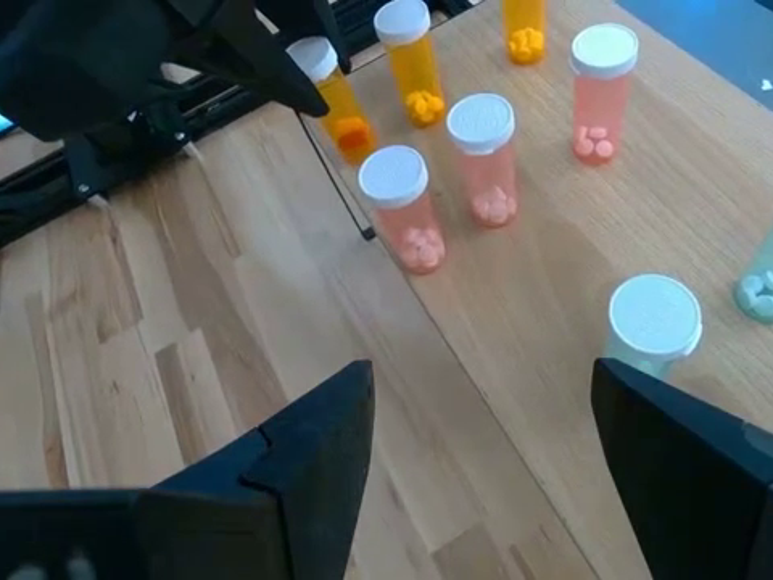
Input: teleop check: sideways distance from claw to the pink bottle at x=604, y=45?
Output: Right by 5.6 cm.
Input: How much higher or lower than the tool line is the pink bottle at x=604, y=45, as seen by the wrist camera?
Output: Up by 7.5 cm.
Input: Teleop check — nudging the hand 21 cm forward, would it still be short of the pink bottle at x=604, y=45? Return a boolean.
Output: False
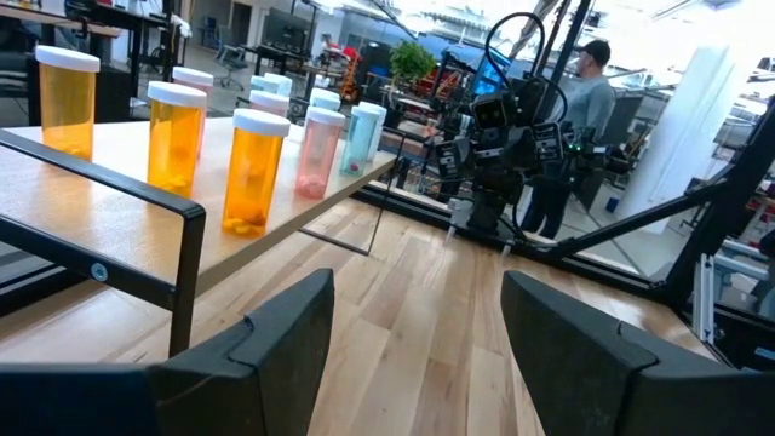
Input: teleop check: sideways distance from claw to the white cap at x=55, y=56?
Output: Left by 18.0 cm.
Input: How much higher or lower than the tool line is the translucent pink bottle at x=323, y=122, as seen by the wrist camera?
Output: Up by 2.8 cm.
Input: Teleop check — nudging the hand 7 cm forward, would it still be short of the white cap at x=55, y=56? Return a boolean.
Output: True
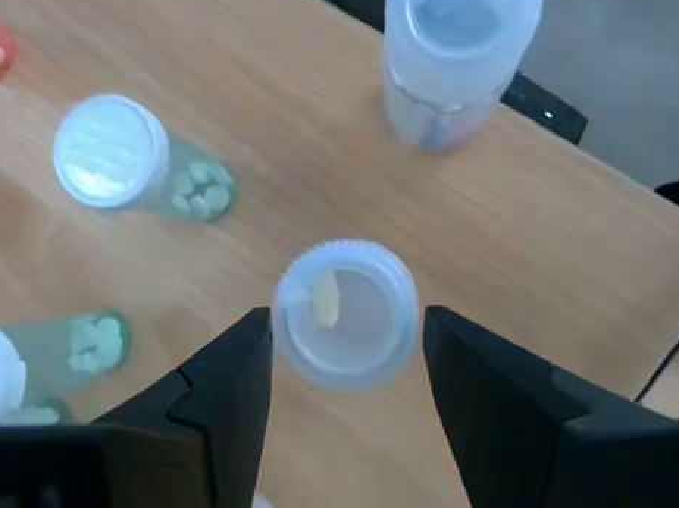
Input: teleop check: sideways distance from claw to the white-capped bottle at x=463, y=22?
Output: Right by 2.1 cm.
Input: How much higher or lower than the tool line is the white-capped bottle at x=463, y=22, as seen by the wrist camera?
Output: Up by 6.4 cm.
